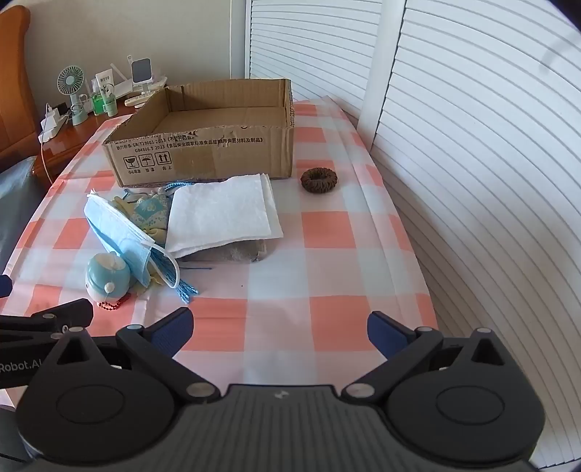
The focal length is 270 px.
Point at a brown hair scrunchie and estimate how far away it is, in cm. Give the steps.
Pixel: (319, 179)
Edges: (300, 180), (337, 180)
Size in pixels = 337 - 300 = 37 px
True size ≈ 4.8 cm
Distance from the camera = focal length · true size / size in pixels = 270 · 4.8 / 37 = 35.0 cm
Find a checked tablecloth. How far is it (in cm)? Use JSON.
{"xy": [326, 261], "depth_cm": 27.3}
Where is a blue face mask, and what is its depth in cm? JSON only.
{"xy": [116, 228], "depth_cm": 25.4}
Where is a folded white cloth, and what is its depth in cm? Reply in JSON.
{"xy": [221, 214], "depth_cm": 25.8}
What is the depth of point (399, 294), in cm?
25.1
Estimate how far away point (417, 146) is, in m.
0.381
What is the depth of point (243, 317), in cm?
23.1
